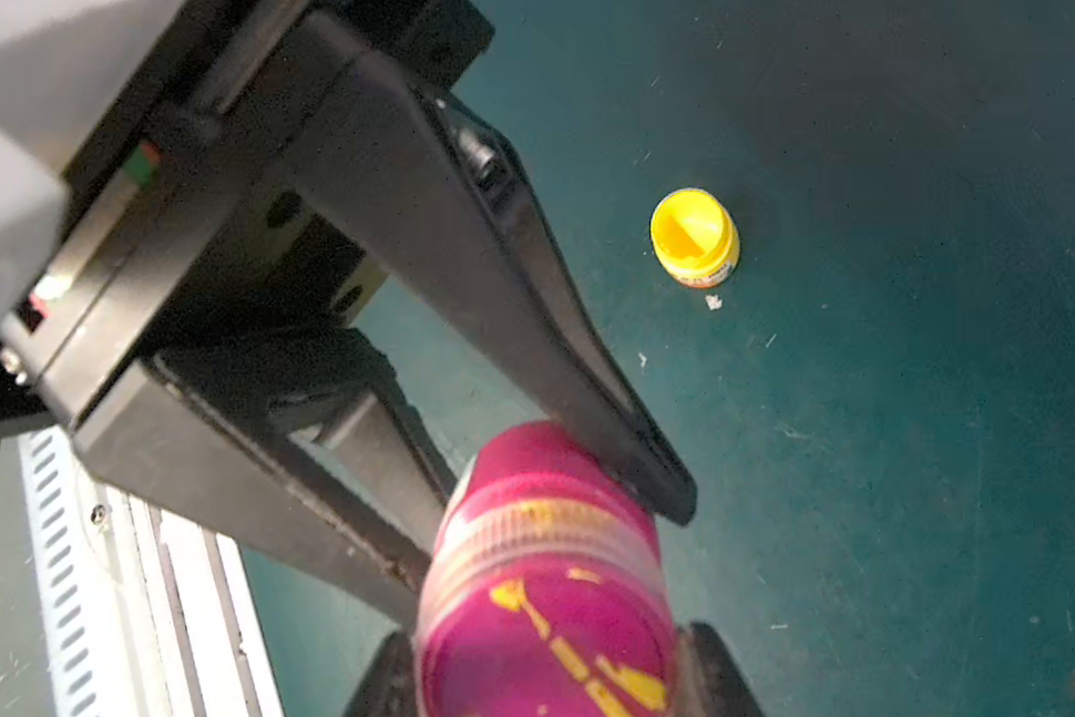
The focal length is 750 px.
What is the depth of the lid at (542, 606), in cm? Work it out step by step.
True size ≈ 3.0 cm
Edge pixels: (420, 606), (669, 606)
Apparent size = 669 − 420 = 249 px
Distance from the camera = focal length × true size ÷ apparent size = 750 × 3.0 ÷ 249 = 9.0 cm
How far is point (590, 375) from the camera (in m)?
0.117
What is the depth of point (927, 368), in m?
0.286
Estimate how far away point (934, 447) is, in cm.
27.7
